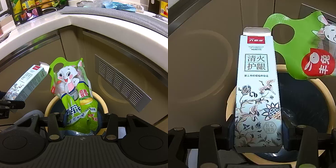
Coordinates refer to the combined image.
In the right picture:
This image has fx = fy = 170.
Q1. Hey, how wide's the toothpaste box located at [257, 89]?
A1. About 37mm across.

